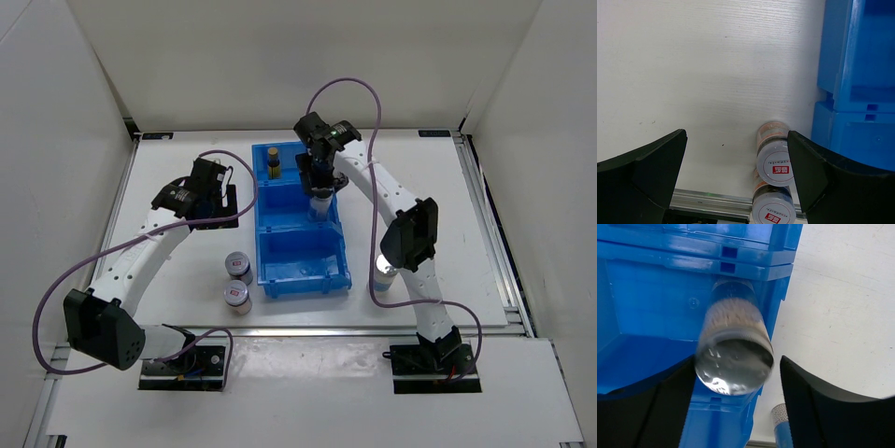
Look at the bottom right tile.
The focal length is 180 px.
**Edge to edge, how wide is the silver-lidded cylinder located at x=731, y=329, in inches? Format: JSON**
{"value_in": 1.9}

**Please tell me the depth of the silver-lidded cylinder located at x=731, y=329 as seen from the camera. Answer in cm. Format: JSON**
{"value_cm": 11.1}

